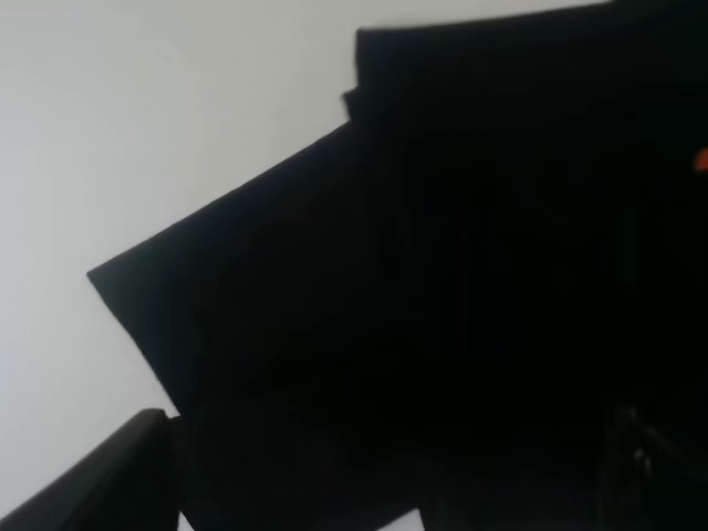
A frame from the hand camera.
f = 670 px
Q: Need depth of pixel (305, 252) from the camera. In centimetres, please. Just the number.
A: 18.8
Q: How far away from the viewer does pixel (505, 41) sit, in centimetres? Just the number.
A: 18.1
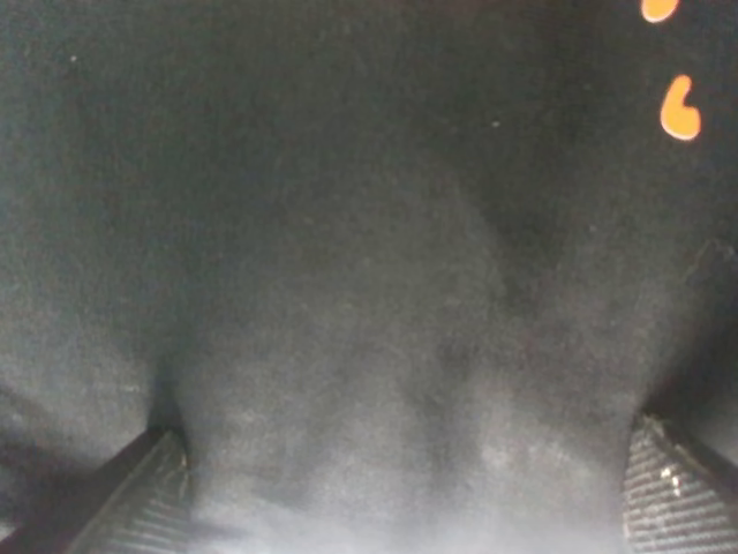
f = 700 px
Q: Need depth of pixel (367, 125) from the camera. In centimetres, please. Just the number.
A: 9.8
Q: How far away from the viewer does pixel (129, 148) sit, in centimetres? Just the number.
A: 10.2
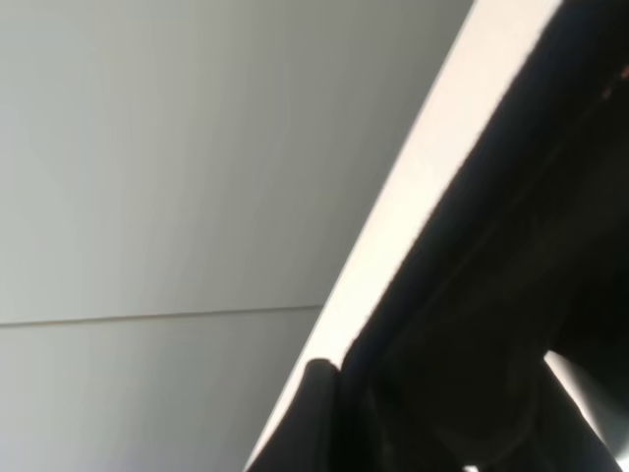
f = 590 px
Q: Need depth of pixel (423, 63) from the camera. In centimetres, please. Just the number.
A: 53.0
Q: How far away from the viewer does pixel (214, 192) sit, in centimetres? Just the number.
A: 52.4
